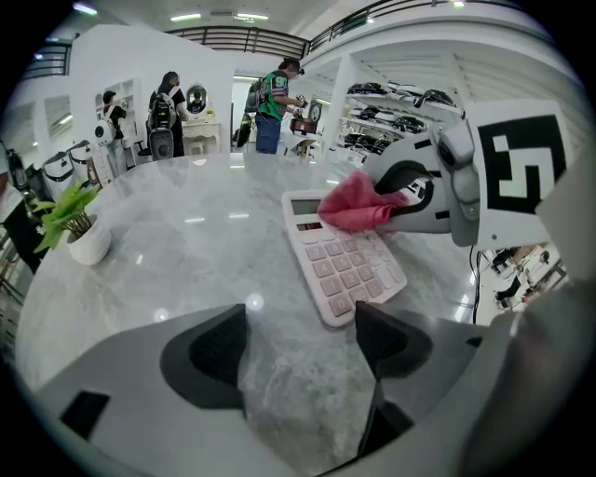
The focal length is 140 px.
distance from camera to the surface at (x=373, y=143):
1.7 m
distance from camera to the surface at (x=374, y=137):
1.7 m
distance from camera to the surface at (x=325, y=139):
2.3 m
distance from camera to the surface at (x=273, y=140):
1.4 m
